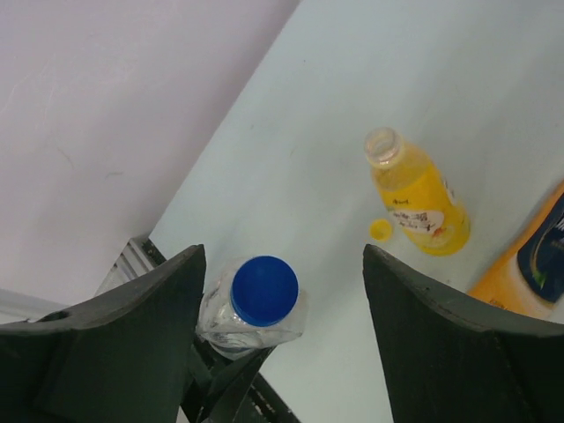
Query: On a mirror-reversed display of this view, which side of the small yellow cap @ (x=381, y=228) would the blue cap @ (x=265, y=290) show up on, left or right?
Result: Right.
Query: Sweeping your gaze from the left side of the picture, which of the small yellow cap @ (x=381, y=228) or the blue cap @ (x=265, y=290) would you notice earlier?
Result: The blue cap.
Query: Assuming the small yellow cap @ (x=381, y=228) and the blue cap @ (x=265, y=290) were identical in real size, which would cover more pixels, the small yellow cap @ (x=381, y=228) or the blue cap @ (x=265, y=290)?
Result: The blue cap.
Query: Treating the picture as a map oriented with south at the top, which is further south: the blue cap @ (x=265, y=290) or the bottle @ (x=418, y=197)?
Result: The bottle.
